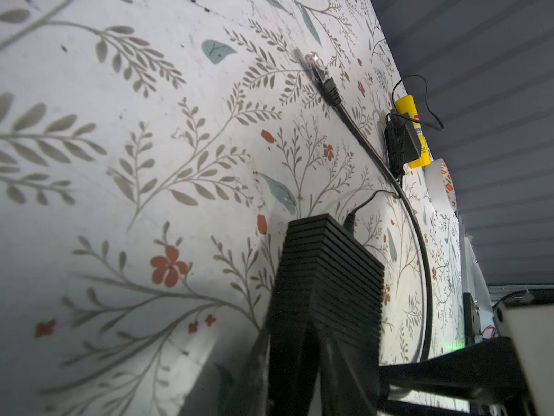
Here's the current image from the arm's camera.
[request] Let me know the depth of the point at (449, 205). Report lengths in centimetres. Round it. Reply in plain English.
[reply] Looks like 37cm.
[request] Would you say the point at (224, 341) or the point at (303, 213) is farther from the camera? Reply in plain English.
[reply] The point at (303, 213) is the farther one.
[request] Distance from camera: which is greater, the point at (343, 95) or the point at (268, 72)? Reply in plain English.
[reply] I think the point at (343, 95).
[request] Estimate depth: the point at (87, 149). Report lengths in centimetres. Round it. Reply in plain English.
[reply] Approximately 8cm.
